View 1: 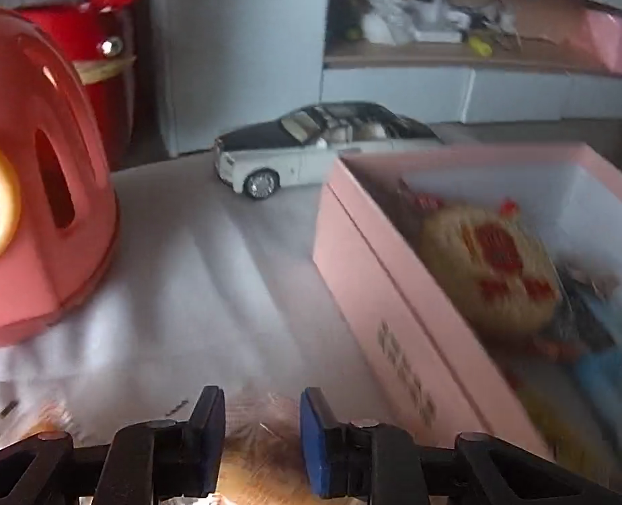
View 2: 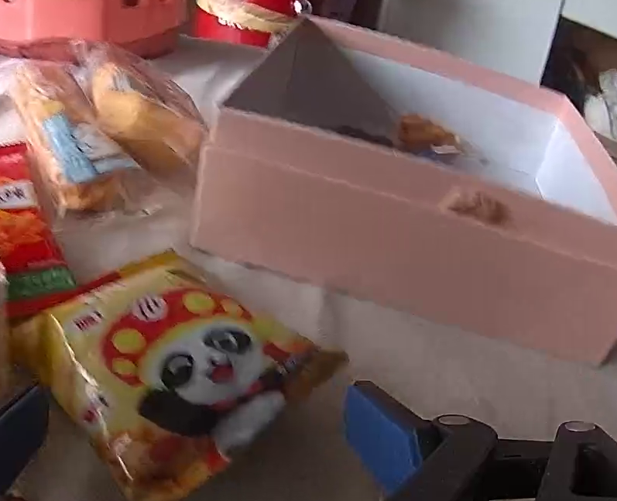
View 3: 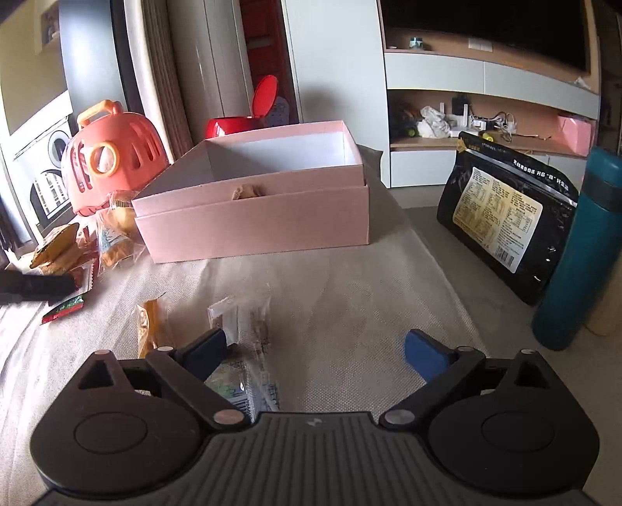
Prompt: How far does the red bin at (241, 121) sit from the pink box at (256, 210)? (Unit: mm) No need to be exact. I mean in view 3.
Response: ~908 millimeters

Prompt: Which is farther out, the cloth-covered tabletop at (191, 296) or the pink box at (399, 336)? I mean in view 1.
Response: Looks like the cloth-covered tabletop.

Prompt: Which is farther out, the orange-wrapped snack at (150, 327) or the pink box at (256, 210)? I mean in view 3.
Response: It would be the pink box.

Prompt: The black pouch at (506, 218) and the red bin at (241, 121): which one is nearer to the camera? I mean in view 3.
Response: The black pouch.

